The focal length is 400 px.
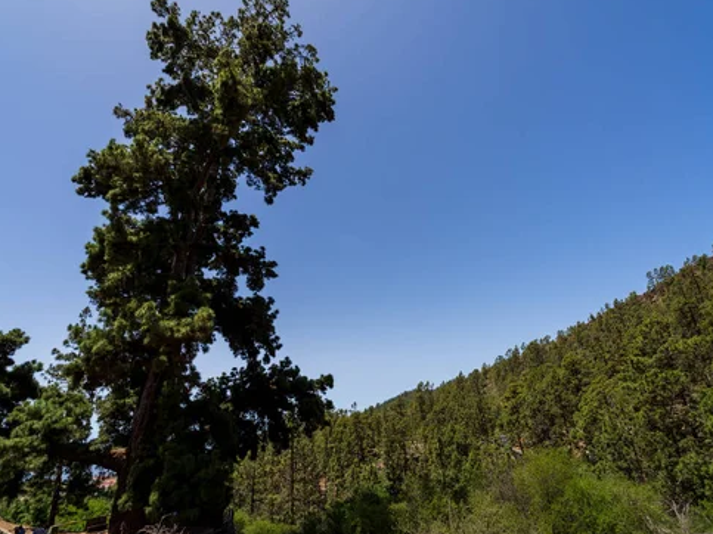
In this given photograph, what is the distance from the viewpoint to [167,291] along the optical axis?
15.0 metres

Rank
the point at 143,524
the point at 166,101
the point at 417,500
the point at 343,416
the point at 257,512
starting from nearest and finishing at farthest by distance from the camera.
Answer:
1. the point at 143,524
2. the point at 417,500
3. the point at 166,101
4. the point at 257,512
5. the point at 343,416

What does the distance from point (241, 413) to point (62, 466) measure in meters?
8.83

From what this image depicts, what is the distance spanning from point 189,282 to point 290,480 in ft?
165

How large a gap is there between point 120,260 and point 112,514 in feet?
29.7

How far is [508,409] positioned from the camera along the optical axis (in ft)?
218

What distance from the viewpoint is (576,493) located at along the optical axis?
15506 millimetres

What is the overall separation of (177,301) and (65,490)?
11.9 m

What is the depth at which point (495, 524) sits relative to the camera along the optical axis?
45.7 feet

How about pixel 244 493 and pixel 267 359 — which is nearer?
pixel 267 359

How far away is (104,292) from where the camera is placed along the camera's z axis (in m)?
15.7

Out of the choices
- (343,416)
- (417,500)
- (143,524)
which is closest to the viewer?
(143,524)

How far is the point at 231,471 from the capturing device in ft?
41.2

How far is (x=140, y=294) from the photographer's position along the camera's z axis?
592 inches

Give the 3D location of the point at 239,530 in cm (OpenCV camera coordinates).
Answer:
(-694, 1553, 2304)

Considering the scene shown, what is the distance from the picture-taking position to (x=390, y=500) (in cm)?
1734

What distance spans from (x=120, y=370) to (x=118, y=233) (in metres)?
5.17

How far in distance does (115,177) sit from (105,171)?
0.39m

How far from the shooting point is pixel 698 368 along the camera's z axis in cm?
4671

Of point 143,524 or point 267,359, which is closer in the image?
point 143,524

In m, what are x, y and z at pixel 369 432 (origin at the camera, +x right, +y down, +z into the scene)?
(2.05, 28.00, 66.81)

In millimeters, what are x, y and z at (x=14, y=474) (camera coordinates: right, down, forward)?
(-12072, 7287, 13521)

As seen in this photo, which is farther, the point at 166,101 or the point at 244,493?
the point at 244,493
